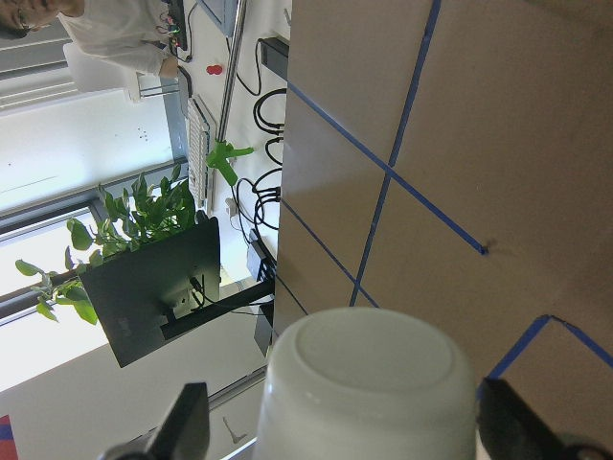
| point [214, 103] distance from lens | 1.149 metres |
| front-most of point [506, 357], point [485, 421] | Point [485, 421] |
| depth to point [332, 372] | 0.115 metres |
| camera range to point [298, 373] | 0.117 metres |
| measured depth of point [254, 37] | 0.846 metres |
